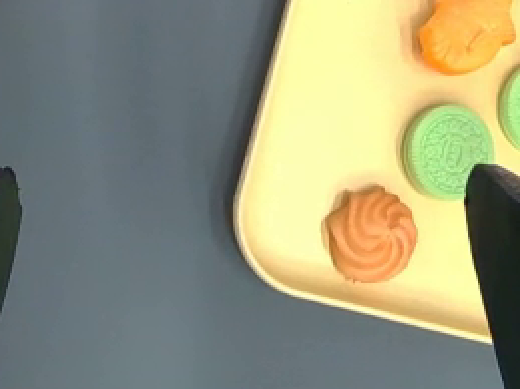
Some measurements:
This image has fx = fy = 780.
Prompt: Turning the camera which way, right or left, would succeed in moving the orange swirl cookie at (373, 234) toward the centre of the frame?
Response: right

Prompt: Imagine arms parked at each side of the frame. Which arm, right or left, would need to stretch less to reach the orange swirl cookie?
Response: right

